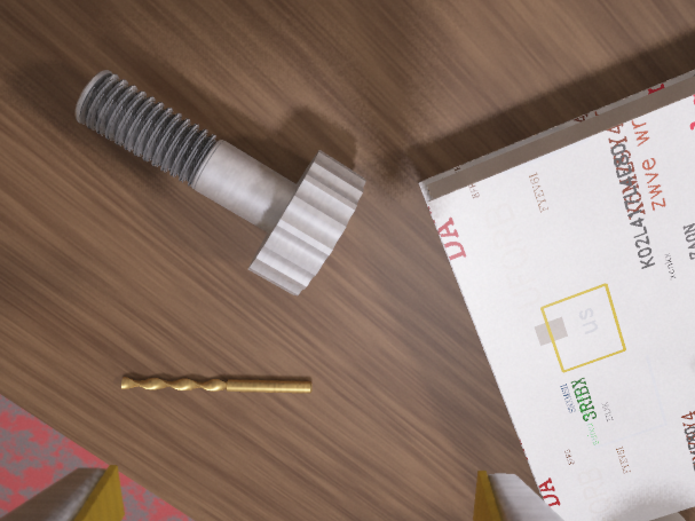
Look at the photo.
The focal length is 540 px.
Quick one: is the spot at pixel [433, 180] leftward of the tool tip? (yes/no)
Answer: no
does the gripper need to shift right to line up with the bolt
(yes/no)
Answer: no
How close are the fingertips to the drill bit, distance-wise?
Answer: 10.1 cm in a straight line.
